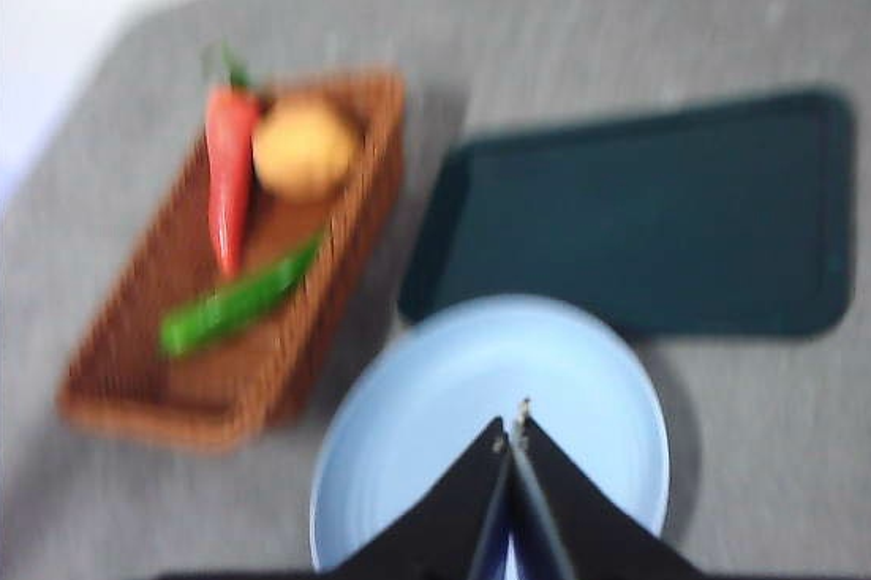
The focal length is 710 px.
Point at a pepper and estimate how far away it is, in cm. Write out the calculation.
Position in the image: (241, 302)
Edges: (236, 281), (257, 320)
Size in the image = sqrt((257 - 236)**2 + (320 - 281)**2) = 44 px
Physical size ~ 3.1 cm
Distance = focal length * physical size / size in the image = 710 * 3.1 / 44 = 50.0 cm
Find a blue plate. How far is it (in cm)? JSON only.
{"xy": [405, 459], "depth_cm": 41.9}
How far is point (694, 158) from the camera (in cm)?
42.7
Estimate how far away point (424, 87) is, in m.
0.582
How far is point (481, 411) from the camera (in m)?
0.411
